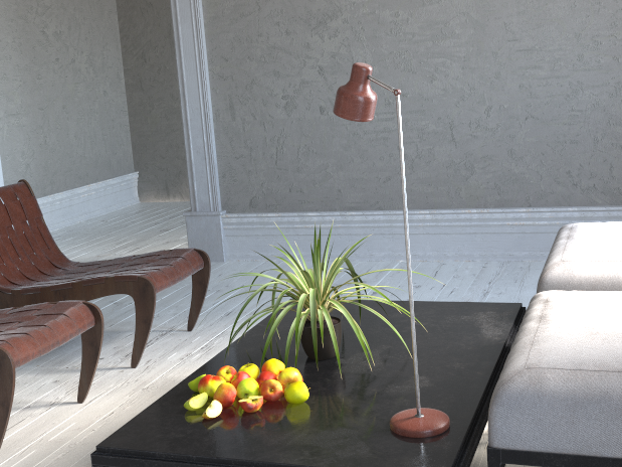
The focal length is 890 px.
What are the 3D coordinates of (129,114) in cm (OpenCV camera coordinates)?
(-168, -110, 814)

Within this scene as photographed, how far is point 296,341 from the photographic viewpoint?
2.28 metres

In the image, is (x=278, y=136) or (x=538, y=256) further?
(x=278, y=136)

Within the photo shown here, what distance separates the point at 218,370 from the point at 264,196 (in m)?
2.92

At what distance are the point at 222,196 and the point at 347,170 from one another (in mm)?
810

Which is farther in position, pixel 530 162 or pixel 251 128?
pixel 251 128

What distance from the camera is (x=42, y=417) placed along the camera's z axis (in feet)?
10.2

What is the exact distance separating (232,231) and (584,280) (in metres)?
2.93

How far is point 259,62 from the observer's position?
16.8 ft

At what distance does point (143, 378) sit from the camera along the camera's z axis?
3423mm

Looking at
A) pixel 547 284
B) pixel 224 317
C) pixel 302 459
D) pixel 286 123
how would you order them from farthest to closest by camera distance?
pixel 286 123 → pixel 224 317 → pixel 547 284 → pixel 302 459

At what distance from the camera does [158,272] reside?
359cm

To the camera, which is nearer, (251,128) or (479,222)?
(479,222)

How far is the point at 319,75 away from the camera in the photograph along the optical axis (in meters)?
5.01

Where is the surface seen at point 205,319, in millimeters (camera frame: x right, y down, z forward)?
(-495, 402, 4179)

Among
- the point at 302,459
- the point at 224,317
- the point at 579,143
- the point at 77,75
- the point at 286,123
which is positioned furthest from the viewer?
the point at 77,75

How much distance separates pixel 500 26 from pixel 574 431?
3201mm

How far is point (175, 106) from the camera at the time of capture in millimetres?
7966

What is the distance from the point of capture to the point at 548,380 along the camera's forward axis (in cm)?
187

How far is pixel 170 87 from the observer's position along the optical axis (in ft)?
26.0

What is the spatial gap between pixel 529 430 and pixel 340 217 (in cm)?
329

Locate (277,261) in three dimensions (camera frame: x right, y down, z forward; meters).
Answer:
(-0.20, 0.16, 5.29)

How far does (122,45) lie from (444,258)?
4346mm
